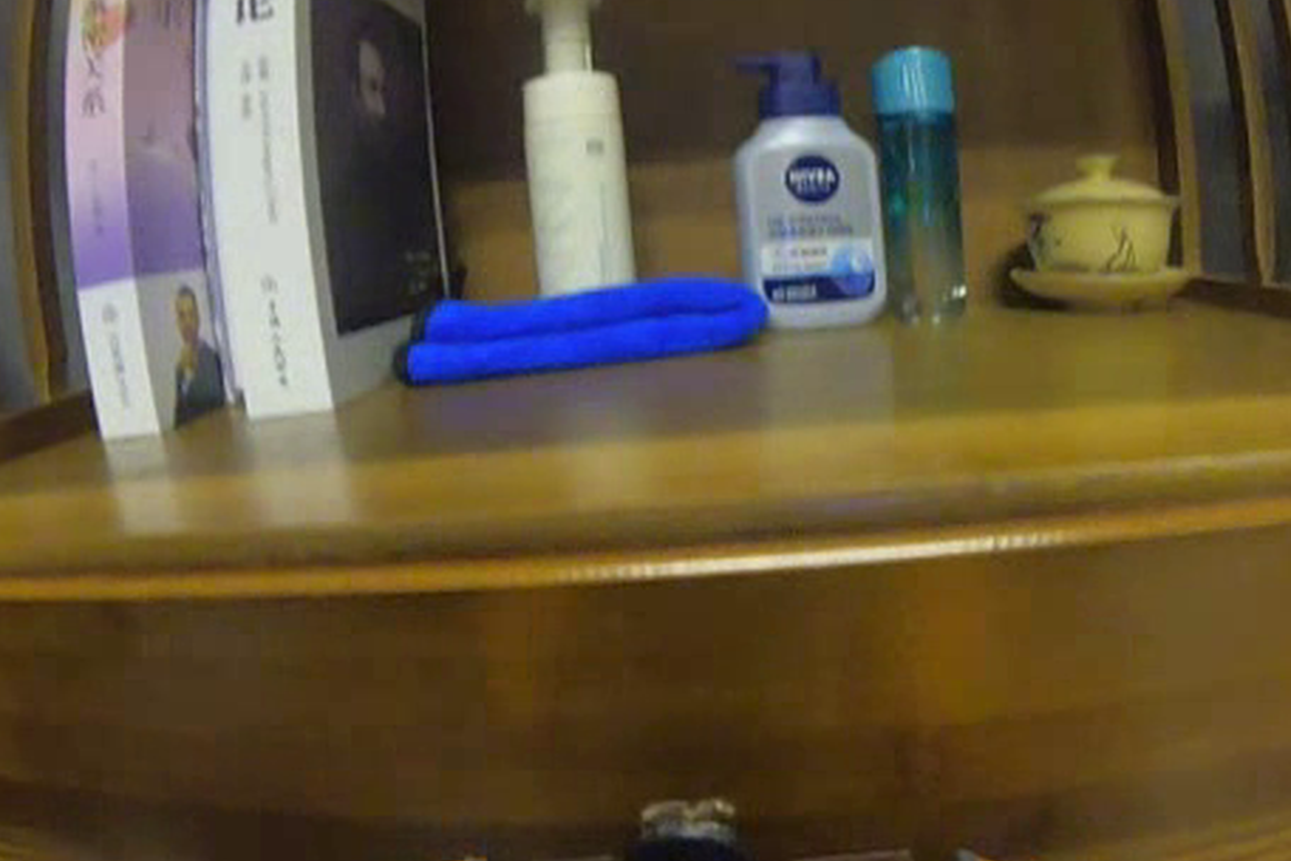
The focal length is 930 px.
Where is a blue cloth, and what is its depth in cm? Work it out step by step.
Location: (669, 315)
Edge pixels: (406, 346), (766, 306)
Apparent size = sqrt((766 - 406)^2 + (346 - 306)^2) = 362 px
True size ≈ 13.5 cm
Distance from the camera = focal length * true size / apparent size = 930 * 13.5 / 362 = 34.7 cm
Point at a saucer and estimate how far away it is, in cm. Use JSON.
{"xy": [1085, 287], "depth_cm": 40.0}
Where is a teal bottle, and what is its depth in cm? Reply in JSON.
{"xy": [907, 75], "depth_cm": 36.2}
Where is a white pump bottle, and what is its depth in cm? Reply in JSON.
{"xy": [567, 97], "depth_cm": 36.2}
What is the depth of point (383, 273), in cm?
34.7
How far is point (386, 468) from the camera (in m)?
0.200
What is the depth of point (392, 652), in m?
0.154
